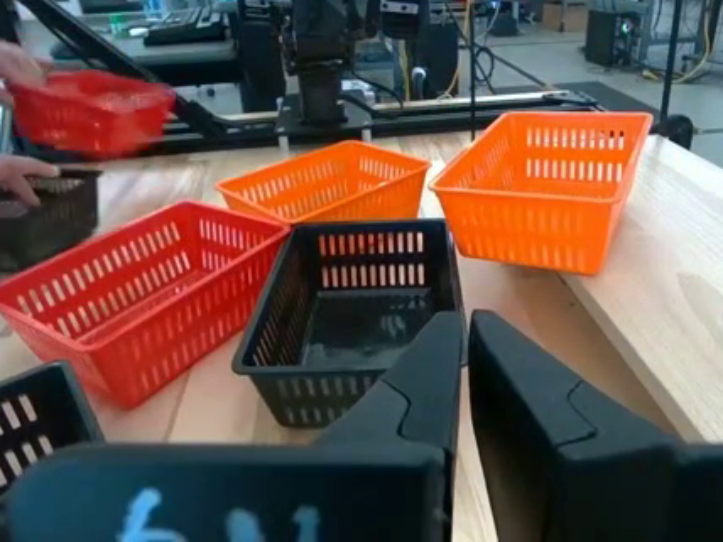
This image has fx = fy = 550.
- the black basket at (362, 281) camera range (centimetres): 43.1
- fingertip-to-black basket at (362, 281) lateral offset (centimetres; use signs: + is right): -5.0
- TCP to the orange basket at (553, 227) along tool axis (centimetres): 25.3
- lateral correction for the orange basket at (553, 227) (centimetres; positive means right): 8.5
